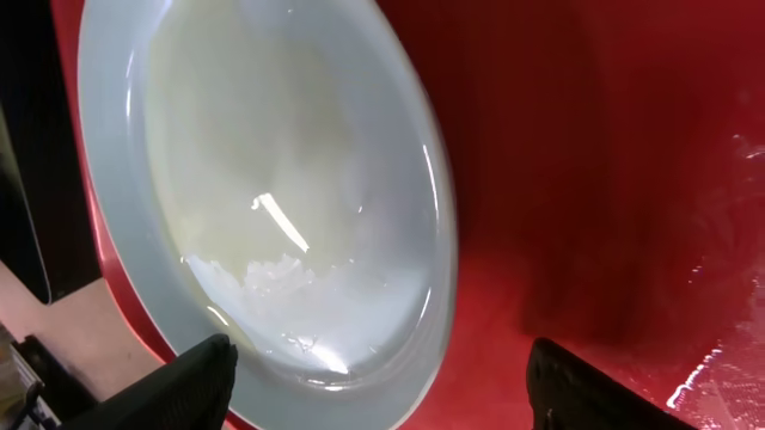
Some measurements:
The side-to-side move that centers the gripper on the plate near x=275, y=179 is three centimetres to the left.
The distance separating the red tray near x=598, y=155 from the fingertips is seven centimetres.
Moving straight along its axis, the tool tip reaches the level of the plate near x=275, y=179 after five centimetres.
